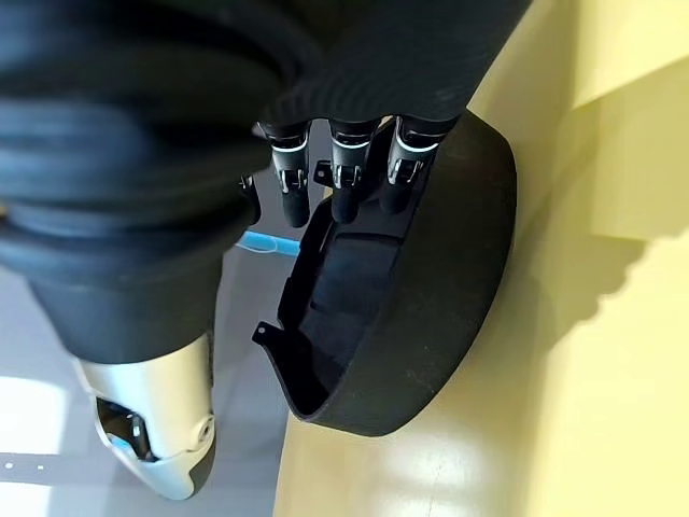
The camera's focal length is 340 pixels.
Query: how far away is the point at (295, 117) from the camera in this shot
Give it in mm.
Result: 80 millimeters.
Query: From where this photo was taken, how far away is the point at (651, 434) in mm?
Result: 85 millimeters.
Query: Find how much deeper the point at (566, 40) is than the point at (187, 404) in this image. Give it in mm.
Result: 52 millimeters.
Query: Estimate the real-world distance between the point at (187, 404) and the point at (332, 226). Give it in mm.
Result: 302 millimeters.
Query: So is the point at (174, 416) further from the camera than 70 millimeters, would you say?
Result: Yes.
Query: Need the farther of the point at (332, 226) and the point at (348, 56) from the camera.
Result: The point at (332, 226).
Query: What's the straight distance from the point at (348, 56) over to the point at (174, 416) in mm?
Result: 88 millimeters.
